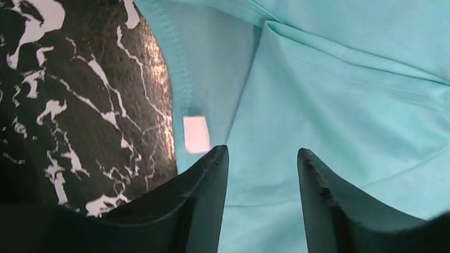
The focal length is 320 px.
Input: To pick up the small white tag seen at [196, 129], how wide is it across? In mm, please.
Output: 16 millimetres
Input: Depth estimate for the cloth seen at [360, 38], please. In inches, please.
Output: 8.3 inches
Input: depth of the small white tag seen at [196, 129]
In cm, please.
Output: 21.7 centimetres
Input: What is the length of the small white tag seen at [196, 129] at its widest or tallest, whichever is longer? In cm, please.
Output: 2.4 centimetres
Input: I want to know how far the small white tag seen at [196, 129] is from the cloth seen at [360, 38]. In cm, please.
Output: 12.4 centimetres
